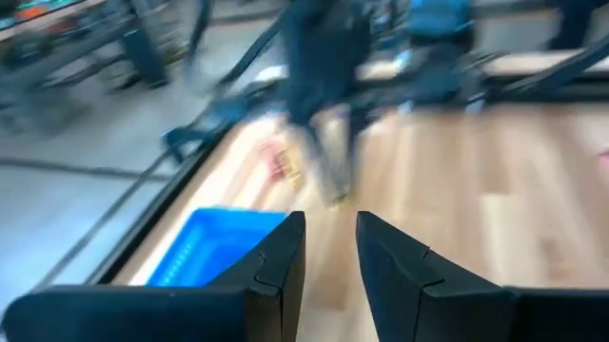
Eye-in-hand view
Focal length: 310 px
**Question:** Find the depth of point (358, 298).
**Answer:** ~29.7 cm.

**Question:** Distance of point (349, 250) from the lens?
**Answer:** ~33.9 cm.

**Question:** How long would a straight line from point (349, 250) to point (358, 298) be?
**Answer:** ~5.6 cm.

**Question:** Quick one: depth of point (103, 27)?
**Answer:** ~316.6 cm.

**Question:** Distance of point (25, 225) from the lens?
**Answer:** ~186.5 cm.

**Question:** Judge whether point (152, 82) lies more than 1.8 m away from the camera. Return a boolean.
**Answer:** True

